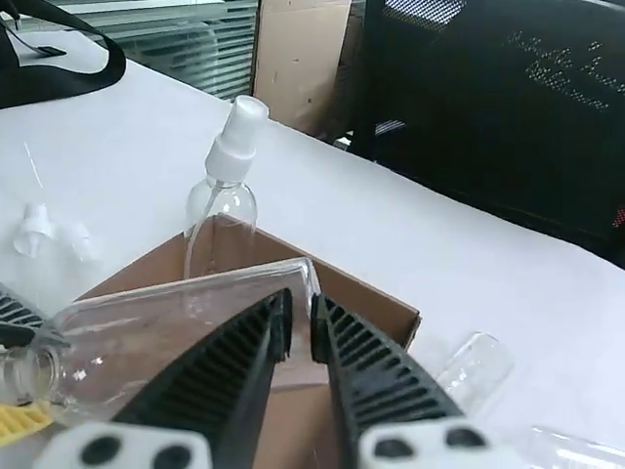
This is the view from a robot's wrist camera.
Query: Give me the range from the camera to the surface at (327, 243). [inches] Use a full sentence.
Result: Seen from the camera, the surface at (327, 243) lies at a depth of 14.3 inches.
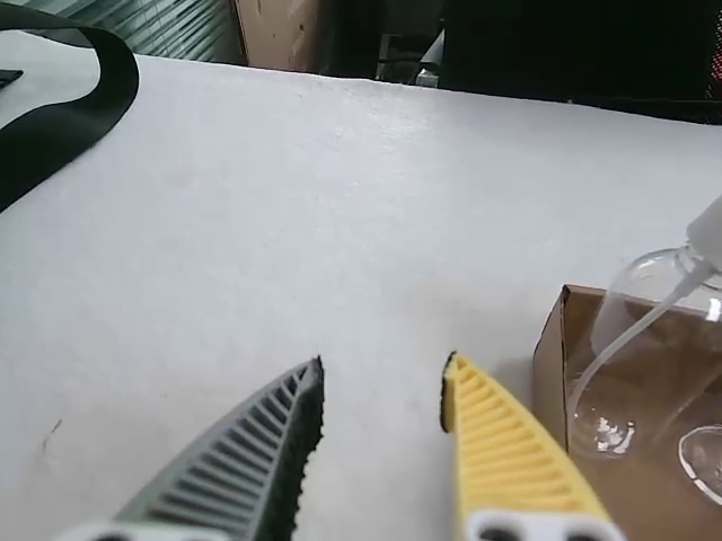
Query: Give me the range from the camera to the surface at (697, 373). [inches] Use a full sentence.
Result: Seen from the camera, the surface at (697, 373) lies at a depth of 7.0 inches.
